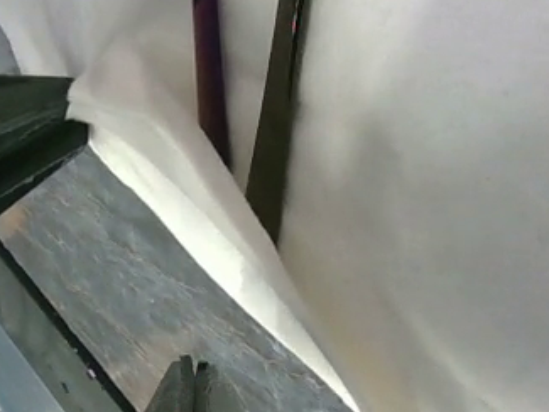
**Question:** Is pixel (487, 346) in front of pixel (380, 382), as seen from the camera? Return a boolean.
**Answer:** true

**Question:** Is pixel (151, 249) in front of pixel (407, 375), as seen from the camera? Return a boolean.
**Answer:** false

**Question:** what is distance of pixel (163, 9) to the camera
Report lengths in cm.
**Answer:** About 14.4 centimeters from the camera.

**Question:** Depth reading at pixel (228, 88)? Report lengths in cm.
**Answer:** Roughly 14.0 centimeters.

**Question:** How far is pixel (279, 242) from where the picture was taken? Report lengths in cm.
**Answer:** Somewhere near 15.3 centimeters.

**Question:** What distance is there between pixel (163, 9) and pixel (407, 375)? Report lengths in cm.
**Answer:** Around 9.3 centimeters, point to point.

